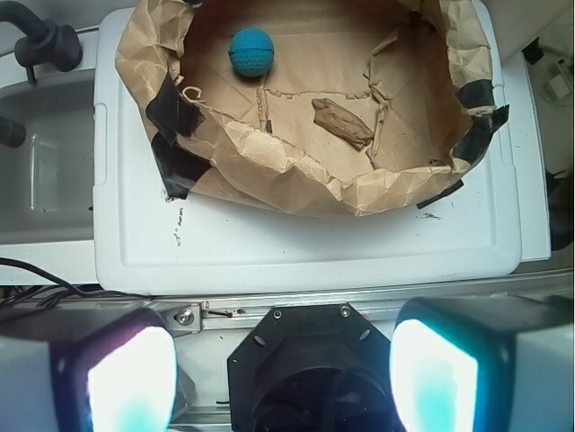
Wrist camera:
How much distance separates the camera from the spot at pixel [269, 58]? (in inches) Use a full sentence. In camera coordinates, the spot at pixel [269, 58] has a depth of 11.0 in.
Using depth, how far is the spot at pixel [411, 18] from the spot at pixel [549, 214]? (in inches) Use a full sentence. As the crow flies, the spot at pixel [411, 18] to the spot at pixel [549, 214] is 9.7 in.
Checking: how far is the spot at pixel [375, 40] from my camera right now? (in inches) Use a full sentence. The estimated depth of the spot at pixel [375, 40] from the camera is 11.6 in.
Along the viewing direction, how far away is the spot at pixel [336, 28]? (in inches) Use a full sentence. From where the picture was taken, the spot at pixel [336, 28] is about 11.6 in away.
